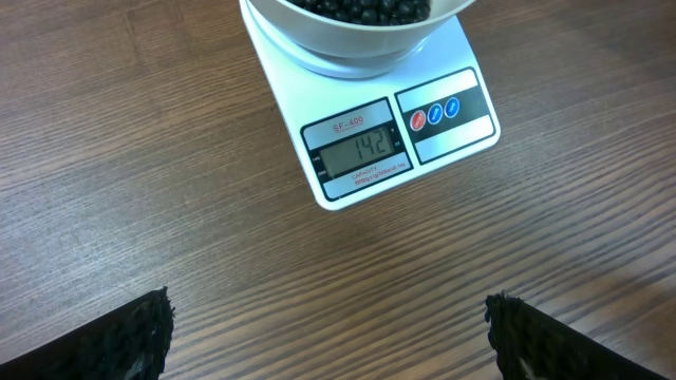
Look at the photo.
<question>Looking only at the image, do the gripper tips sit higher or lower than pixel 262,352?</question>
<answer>higher</answer>
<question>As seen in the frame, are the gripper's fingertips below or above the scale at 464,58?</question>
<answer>below</answer>
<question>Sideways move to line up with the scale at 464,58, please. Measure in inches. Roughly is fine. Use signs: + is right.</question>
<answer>4</answer>
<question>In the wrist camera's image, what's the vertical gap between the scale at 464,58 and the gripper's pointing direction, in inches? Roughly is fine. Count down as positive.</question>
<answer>-2</answer>
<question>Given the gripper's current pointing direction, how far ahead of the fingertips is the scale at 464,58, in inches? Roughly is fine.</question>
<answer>8</answer>
